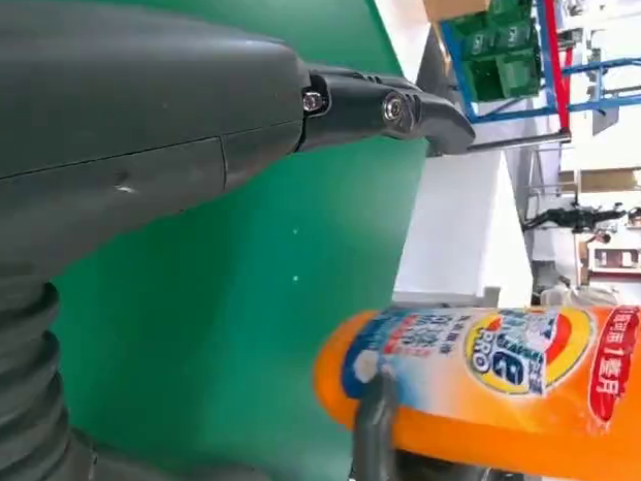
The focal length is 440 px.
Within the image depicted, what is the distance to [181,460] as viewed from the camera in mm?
350

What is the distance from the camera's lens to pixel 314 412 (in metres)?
0.518

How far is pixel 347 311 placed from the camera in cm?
59.2

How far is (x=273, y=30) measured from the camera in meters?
0.466

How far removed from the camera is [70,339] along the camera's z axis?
11.11 inches
